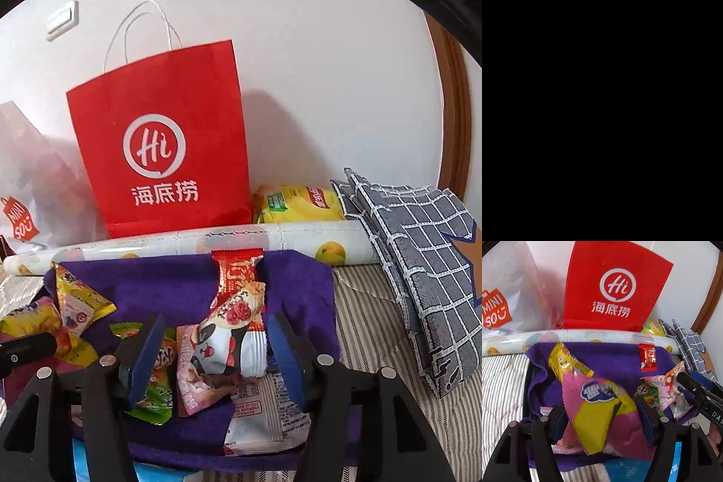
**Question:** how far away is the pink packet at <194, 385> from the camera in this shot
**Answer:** about 12.7 cm

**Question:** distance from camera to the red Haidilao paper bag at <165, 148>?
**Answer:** about 24.9 cm

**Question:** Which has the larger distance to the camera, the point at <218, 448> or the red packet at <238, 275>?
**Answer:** the red packet at <238, 275>

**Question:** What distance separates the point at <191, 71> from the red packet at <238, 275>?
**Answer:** about 22.7 cm

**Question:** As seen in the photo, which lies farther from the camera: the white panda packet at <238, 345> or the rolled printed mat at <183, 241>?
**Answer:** the rolled printed mat

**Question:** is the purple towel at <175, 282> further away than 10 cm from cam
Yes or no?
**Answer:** yes

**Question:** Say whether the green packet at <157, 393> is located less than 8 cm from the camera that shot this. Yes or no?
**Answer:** no

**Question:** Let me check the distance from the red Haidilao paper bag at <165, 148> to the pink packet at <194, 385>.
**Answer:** about 24.9 cm

